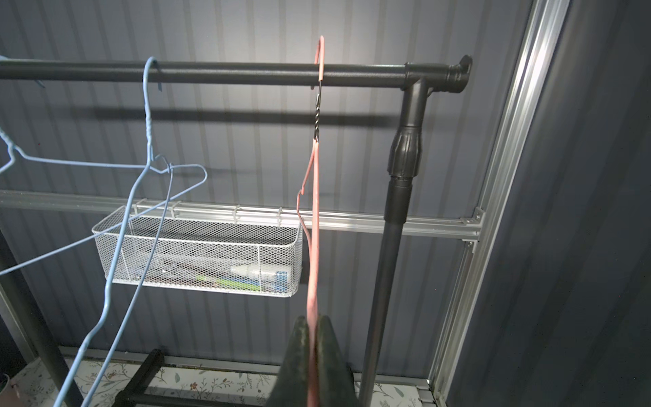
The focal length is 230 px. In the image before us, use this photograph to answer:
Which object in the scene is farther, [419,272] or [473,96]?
[419,272]

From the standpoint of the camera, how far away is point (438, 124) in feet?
1.472

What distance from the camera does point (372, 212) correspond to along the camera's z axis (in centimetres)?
51.5

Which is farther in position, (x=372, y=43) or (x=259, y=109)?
(x=259, y=109)

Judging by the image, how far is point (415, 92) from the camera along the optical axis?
236 mm

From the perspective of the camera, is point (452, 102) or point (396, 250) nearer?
point (396, 250)

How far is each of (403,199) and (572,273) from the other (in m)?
0.283

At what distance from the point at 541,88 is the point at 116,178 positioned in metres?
0.866

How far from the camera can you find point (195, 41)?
42.2cm

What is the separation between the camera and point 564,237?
33.3 centimetres

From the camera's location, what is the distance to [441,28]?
399 millimetres

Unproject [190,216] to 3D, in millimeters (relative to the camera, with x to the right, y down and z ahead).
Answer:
(-283, 35, 516)

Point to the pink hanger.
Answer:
(314,265)

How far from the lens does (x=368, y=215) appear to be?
20.00 inches

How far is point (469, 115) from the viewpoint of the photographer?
1.442 feet

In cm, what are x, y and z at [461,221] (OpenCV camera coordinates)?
(31.9, 4.4, 49.6)

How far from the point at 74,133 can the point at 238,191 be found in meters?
0.368

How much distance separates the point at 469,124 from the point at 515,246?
0.754ft
